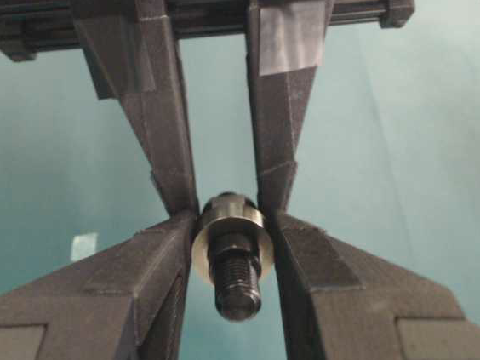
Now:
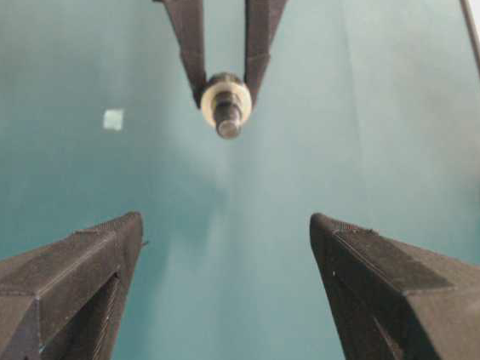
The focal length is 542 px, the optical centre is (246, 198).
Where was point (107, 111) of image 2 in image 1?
[76, 238]
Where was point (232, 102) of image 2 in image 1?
[242, 251]
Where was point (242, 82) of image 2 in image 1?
[255, 208]
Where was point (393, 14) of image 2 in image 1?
[429, 72]
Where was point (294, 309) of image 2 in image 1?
out of view
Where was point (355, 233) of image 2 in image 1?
on the gripper
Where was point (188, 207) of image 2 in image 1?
out of view
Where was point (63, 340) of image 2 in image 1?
on the gripper
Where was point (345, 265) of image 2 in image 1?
on the gripper
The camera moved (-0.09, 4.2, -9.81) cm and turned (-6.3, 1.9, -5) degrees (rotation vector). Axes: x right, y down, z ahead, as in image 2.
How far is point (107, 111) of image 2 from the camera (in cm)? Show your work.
Match in image 1: (76, 238)
Lens distortion: small
With the camera's turn undone = (76, 238) rotated by (6.3, -1.9, 5) degrees = (56, 163)
Parallax in y = 163 - 111 = 52 px
Pixels from centre = 163 - 198 = -35 px
Depth = (focal length * move down - pixels from centre * move ahead) / parallax = (542 * 4.2 - (-35) * (-9.81)) / 52 = (2276.4 - 343.35) / 52 = 1933.05 / 52 = 37.2 cm
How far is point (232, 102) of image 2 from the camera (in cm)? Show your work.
Match in image 1: (242, 251)
Lens distortion: small
With the camera's turn undone = (242, 251) rotated by (6.3, -1.9, 5) degrees = (222, 190)
Parallax in y = 190 - 102 = 88 px
Pixels from centre = 190 - 198 = -8 px
Depth = (focal length * move down - pixels from centre * move ahead) / parallax = (542 * 4.2 - (-8) * (-9.81)) / 88 = (2276.4 - 78.48) / 88 = 2197.92 / 88 = 25.0 cm
